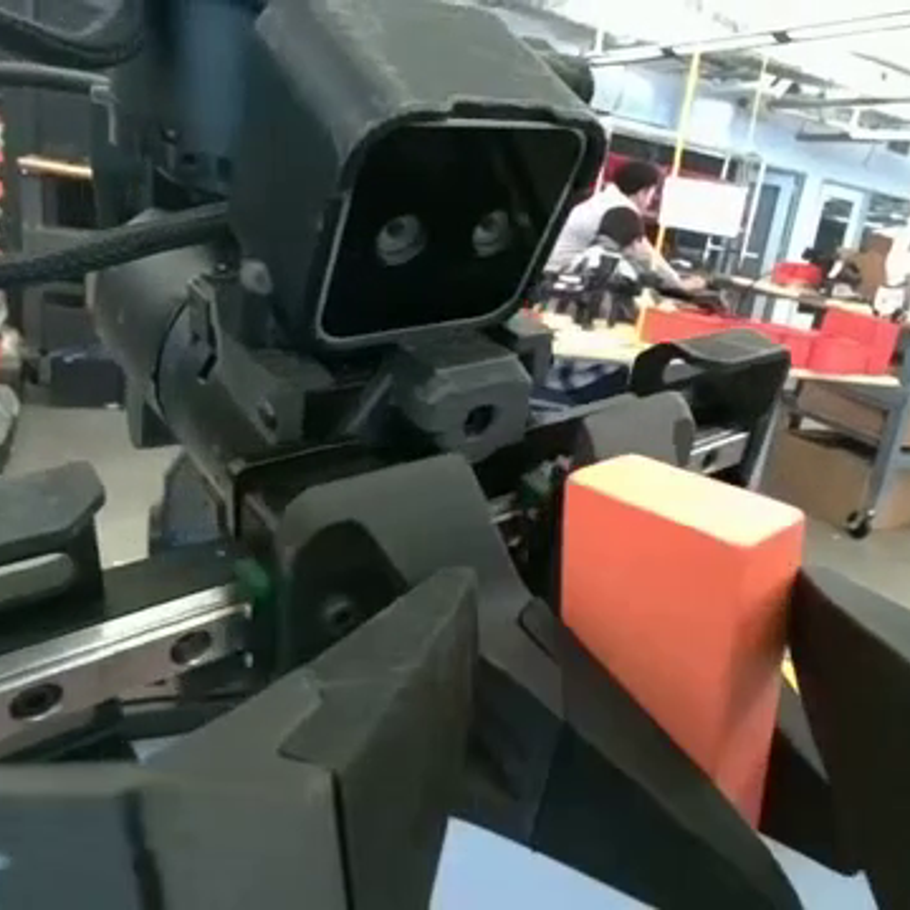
1. How far laterally do the gripper fingers have to travel to be aligned with the red-orange block located at (681, 567) in centimetres? Number only. Use signs: + is left.
-0.5
2. Is the red-orange block located at (681, 567) higher or lower than the gripper's aim point in the wrist camera, and by what distance in centimetres? Number only. Use signs: + is down.
-0.8
